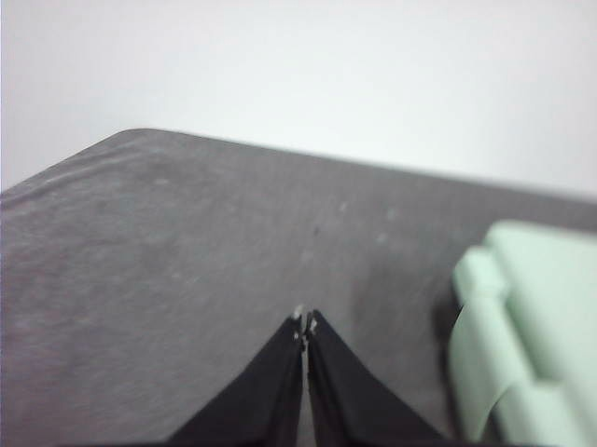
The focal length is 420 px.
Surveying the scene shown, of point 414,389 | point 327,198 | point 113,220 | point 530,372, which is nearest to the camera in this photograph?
point 530,372

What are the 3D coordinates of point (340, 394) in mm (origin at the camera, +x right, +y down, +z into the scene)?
(7, 37, 92)

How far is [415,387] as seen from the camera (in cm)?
29.8

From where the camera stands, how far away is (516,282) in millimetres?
278

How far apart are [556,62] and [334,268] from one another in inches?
19.49

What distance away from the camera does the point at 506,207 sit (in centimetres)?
62.1

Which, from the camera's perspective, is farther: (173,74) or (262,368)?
(173,74)

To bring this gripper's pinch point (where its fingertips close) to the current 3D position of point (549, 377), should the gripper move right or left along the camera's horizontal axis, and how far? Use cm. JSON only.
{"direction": "right", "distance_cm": 12.3}

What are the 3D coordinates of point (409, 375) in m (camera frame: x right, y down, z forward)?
(0.075, 0.110, 0.307)

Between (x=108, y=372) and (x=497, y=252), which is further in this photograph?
(x=497, y=252)

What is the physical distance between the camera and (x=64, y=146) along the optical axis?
0.756 meters

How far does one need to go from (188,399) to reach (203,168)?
39.9 centimetres

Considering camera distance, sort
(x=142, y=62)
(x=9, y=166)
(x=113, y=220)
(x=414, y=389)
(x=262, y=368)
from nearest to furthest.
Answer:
(x=262, y=368)
(x=414, y=389)
(x=113, y=220)
(x=142, y=62)
(x=9, y=166)

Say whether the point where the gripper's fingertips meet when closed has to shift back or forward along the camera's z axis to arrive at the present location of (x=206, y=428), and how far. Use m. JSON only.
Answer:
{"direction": "back", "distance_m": 0.044}

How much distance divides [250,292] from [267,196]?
202 millimetres

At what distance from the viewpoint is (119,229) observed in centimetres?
43.0

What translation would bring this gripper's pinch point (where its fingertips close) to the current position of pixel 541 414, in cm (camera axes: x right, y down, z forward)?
(10.6, 5.7, 6.9)

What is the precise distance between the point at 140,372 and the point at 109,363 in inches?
0.89

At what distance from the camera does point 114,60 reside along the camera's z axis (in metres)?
0.688

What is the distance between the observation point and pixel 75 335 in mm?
300

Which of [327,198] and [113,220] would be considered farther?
[327,198]

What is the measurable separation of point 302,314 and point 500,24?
0.537 meters

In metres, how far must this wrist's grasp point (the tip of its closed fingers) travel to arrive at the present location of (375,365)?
0.209

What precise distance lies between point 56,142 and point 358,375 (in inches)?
32.15

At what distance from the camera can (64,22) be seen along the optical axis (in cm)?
66.7

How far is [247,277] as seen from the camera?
1.262 ft

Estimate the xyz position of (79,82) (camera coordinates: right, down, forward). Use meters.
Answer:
(-0.375, -0.236, 0.708)
